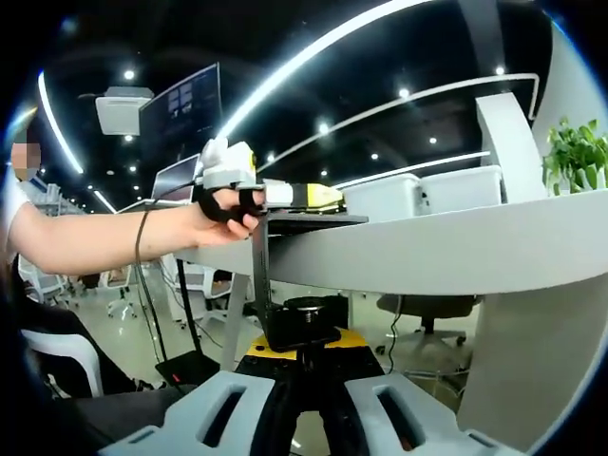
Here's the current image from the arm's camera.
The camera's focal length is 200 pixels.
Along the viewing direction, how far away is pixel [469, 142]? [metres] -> 3.35
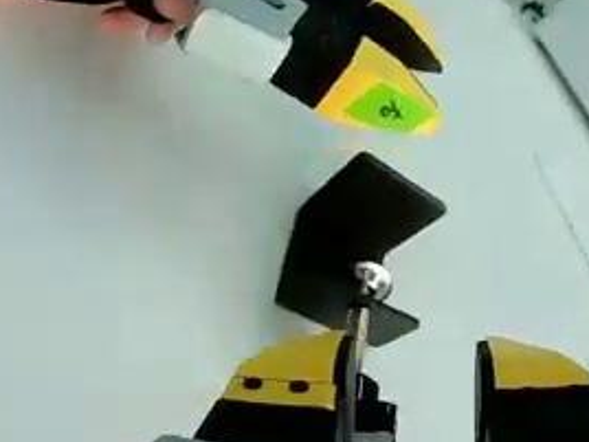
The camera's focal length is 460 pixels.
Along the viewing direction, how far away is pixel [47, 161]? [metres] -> 0.16
